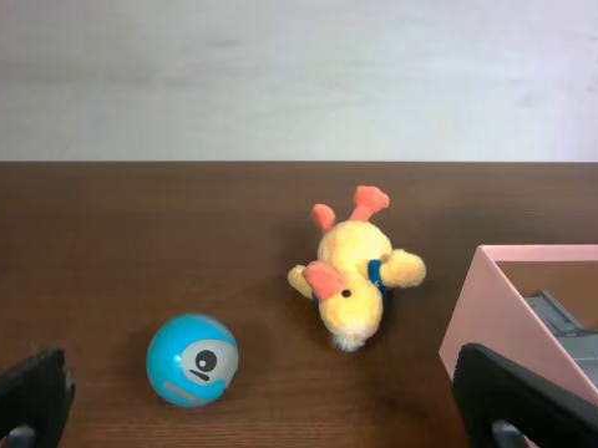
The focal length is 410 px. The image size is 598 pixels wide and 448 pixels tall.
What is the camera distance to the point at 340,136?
0.616 meters

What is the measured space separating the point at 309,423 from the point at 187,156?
446 millimetres

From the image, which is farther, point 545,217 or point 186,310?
point 545,217

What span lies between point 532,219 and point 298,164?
1.034 feet

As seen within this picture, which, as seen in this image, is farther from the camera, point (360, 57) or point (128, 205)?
point (360, 57)

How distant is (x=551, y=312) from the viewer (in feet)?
0.887

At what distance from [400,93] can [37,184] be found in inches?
20.43

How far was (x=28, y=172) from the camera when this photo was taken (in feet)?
1.769

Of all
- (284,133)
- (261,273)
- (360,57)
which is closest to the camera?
(261,273)

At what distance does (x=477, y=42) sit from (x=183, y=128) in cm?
42.7

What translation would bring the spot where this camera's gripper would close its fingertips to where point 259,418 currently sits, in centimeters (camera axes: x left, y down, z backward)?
(1.7, 9.4, -16.8)

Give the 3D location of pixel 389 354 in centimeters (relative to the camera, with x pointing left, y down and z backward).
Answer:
(-6.9, 10.1, -31.8)

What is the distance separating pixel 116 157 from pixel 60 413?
56.5 cm

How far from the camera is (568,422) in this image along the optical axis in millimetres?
65

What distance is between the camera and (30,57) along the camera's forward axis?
504mm

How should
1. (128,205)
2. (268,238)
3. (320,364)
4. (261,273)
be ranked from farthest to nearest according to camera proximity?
1. (128,205)
2. (268,238)
3. (261,273)
4. (320,364)

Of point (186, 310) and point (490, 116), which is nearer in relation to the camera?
point (186, 310)

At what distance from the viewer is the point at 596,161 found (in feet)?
2.281

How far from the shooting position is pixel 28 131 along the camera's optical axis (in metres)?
0.550

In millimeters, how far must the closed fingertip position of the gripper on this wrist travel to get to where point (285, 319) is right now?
250

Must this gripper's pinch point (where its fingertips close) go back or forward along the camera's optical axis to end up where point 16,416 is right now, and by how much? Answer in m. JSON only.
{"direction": "back", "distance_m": 0.024}

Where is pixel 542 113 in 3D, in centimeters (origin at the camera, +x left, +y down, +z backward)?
(-36.8, -16.7, -64.0)

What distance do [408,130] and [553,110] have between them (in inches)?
8.79

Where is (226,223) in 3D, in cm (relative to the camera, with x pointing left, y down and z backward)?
(8.5, -0.1, -46.3)

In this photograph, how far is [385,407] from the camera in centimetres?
27.8

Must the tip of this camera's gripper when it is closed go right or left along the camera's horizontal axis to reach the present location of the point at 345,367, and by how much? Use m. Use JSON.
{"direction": "right", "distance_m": 0.043}

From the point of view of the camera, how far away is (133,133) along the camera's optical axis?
573 millimetres
